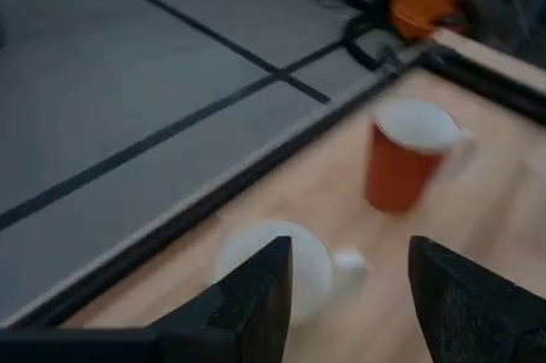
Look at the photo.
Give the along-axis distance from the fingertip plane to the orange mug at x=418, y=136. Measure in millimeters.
317mm.

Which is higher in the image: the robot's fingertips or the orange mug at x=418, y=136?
The orange mug at x=418, y=136.

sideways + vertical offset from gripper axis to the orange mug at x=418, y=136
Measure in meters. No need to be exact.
Right: 0.09m, down: 0.04m.

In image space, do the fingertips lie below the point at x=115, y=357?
No.

